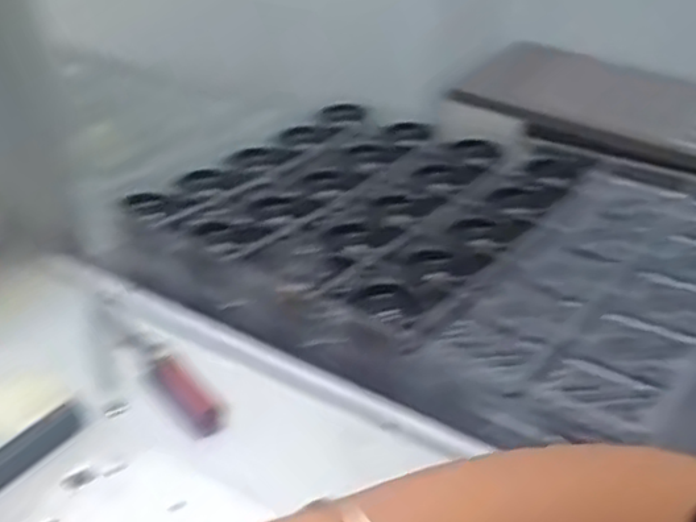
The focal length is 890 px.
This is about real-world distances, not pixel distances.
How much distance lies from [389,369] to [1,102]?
1.044 feet

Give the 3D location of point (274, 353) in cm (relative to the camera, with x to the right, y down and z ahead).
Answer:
(-4.5, 5.8, 55.2)

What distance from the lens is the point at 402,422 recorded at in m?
0.50

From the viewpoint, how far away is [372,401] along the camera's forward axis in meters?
0.52

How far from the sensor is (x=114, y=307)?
58.6cm

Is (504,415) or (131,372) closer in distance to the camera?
(504,415)

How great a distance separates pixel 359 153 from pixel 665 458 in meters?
0.41

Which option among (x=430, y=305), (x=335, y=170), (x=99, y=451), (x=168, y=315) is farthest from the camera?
(x=335, y=170)

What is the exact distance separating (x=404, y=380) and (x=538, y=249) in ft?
0.47

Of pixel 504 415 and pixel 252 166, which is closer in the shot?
pixel 504 415

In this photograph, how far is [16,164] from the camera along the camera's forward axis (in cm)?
63.2

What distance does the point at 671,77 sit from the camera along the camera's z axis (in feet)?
3.87

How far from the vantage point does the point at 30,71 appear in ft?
1.98

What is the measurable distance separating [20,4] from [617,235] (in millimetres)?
413

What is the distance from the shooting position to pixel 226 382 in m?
0.53

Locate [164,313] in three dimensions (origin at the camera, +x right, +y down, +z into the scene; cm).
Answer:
(-12.0, 3.4, 58.2)

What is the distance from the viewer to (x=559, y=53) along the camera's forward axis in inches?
52.27

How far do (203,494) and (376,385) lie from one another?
144 mm

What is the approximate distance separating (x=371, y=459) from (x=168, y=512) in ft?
0.41

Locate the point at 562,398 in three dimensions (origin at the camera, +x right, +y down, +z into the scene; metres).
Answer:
(0.114, 0.073, 0.468)

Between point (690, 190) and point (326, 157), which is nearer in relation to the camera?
point (690, 190)

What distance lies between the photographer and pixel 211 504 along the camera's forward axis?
0.41 meters

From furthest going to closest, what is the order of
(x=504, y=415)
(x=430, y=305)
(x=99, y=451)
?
(x=430, y=305)
(x=504, y=415)
(x=99, y=451)
